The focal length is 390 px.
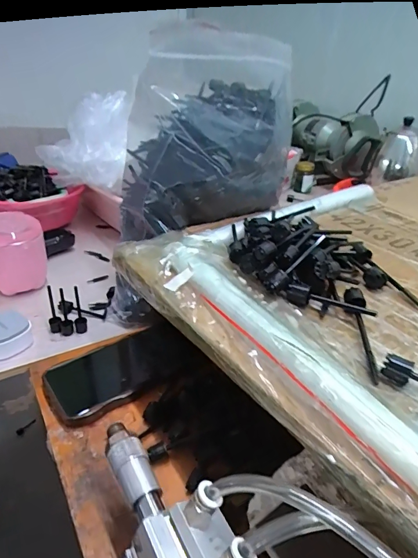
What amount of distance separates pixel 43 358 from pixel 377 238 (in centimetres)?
39.0

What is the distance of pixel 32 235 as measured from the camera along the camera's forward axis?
51.0 centimetres

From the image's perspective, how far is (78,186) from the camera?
2.253 feet

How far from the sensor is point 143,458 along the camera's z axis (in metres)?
0.262

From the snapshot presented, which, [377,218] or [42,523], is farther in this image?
[42,523]

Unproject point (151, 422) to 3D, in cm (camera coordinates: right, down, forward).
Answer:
(-5.3, 13.2, 36.3)

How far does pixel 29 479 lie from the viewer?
1.053 m

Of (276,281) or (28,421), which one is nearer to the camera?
(276,281)

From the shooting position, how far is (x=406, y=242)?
16.06 inches

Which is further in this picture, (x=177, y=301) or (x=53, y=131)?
(x=53, y=131)

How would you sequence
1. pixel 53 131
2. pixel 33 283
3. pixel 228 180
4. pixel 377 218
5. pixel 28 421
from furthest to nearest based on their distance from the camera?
1. pixel 53 131
2. pixel 28 421
3. pixel 33 283
4. pixel 377 218
5. pixel 228 180

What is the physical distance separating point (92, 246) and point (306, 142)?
0.633 m

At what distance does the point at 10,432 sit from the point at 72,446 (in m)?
0.994

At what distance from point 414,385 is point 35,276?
50.4 cm

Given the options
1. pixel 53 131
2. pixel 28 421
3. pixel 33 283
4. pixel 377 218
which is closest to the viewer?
pixel 377 218

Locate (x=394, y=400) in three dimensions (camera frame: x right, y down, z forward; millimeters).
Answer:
(105, 69, 222)

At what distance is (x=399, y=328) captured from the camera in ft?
0.921

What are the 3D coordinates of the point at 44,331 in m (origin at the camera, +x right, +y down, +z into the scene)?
(-0.198, 0.063, 0.473)

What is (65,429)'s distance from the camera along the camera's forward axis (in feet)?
1.178

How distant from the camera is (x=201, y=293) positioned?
30.0 cm

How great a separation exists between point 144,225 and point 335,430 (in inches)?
13.26

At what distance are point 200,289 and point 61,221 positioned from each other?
506 millimetres

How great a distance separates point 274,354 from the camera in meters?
0.238
